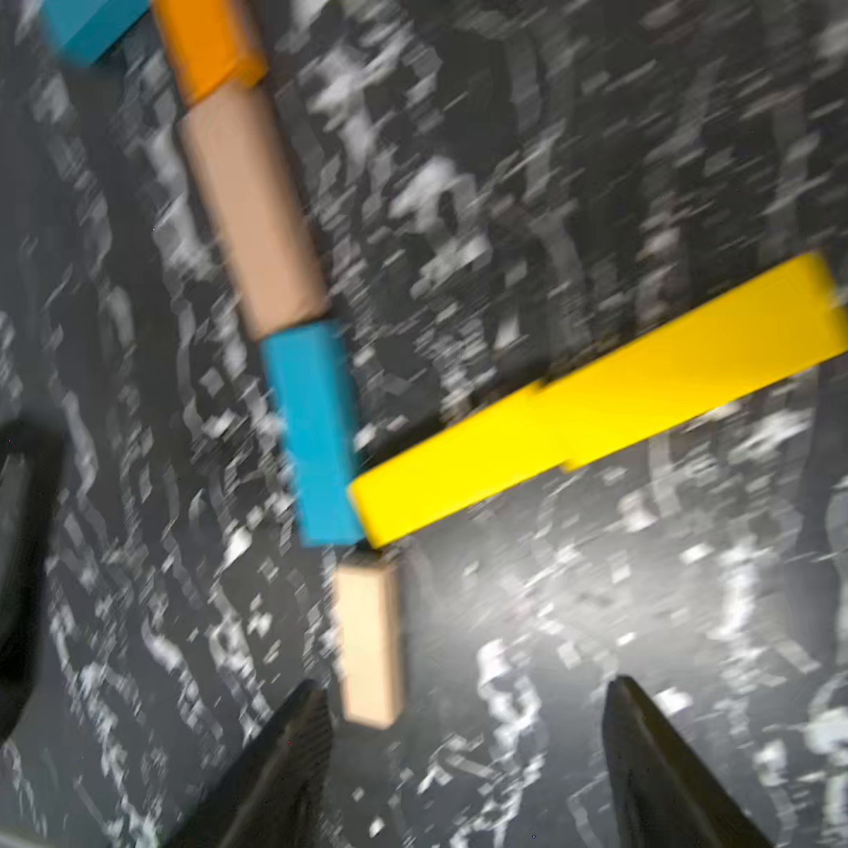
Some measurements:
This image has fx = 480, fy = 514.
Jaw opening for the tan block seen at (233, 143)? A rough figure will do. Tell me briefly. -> 4 cm wide.
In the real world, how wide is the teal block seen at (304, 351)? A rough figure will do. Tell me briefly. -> I'd say 3 cm.
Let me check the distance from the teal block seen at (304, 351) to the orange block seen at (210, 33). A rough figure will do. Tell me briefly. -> roughly 12 cm
